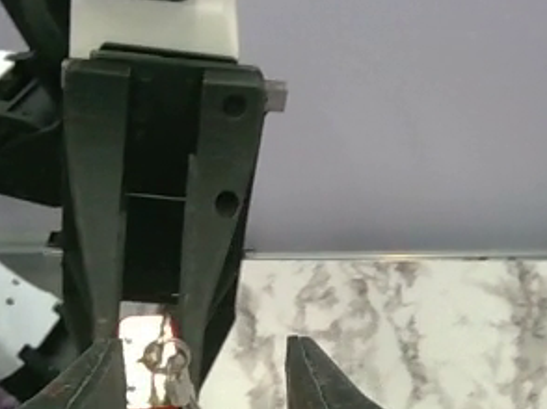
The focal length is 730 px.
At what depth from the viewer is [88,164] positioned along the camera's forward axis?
0.242 m

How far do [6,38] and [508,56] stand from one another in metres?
0.482

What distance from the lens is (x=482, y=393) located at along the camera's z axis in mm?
661

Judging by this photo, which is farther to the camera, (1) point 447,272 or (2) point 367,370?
(1) point 447,272

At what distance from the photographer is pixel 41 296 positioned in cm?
55.0

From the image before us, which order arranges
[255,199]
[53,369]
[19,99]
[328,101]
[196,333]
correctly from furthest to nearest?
1. [255,199]
2. [328,101]
3. [53,369]
4. [19,99]
5. [196,333]

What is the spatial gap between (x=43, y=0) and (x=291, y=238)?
57.7 centimetres

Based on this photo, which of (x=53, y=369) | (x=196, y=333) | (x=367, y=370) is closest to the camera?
(x=196, y=333)

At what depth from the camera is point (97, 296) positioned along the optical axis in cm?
23.3

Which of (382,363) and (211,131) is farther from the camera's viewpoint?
(382,363)

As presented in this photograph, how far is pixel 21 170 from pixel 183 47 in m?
0.154

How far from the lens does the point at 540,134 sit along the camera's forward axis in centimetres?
75.9

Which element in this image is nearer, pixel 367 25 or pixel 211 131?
pixel 211 131

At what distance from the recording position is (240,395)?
26.52 inches

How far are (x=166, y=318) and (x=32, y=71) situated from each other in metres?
0.203

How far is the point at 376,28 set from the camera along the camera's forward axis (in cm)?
69.5

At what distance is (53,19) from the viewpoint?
0.315 meters

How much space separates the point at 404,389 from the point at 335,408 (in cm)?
59.8

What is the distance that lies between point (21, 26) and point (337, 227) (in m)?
0.555

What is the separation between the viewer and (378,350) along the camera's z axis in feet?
2.317

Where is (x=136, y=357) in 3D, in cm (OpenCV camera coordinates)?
(-4.1, 4.6, 21.5)

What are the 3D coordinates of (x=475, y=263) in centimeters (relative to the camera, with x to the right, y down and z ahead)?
(21.6, 6.4, 79.4)

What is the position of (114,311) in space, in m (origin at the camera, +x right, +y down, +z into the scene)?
(-0.051, 0.035, 0.232)
